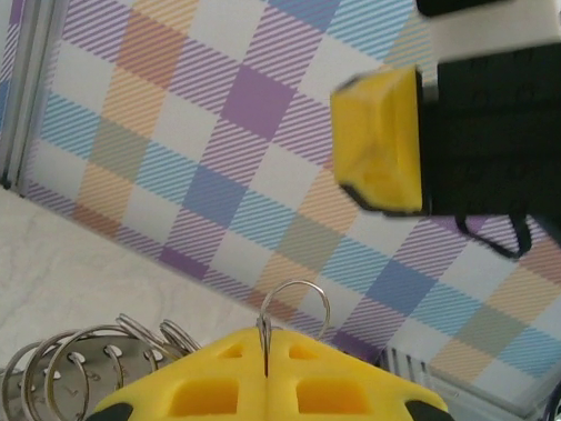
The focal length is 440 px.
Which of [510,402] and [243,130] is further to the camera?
[510,402]

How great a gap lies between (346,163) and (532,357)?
2.652 ft

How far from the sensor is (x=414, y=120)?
0.532 ft

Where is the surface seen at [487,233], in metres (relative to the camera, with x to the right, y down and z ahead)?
(0.292, 0.032, 0.629)

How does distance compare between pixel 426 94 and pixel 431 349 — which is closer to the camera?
pixel 426 94

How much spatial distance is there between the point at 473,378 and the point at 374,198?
78.7 cm

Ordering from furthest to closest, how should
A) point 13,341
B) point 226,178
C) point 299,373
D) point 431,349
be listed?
1. point 431,349
2. point 226,178
3. point 13,341
4. point 299,373

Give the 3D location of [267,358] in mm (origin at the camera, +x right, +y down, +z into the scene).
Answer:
(-2, 26, 79)

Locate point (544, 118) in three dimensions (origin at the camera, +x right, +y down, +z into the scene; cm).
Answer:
(10.2, -3.6, 16.9)

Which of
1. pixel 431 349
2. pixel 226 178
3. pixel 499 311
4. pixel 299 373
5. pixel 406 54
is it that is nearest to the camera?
pixel 299 373

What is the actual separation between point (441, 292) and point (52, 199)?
2.278 ft

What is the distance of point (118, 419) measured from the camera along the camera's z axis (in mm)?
61

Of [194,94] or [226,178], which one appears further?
[226,178]

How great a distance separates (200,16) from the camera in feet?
1.95

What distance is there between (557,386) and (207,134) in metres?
0.74

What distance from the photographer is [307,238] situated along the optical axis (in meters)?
0.73

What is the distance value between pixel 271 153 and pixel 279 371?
0.61 m

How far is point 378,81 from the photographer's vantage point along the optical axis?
152 mm

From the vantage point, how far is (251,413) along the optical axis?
62 millimetres

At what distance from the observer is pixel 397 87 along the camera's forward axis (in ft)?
0.46

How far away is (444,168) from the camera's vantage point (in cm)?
18.8

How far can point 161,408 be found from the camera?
0.07 metres

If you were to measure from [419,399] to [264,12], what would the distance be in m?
0.60
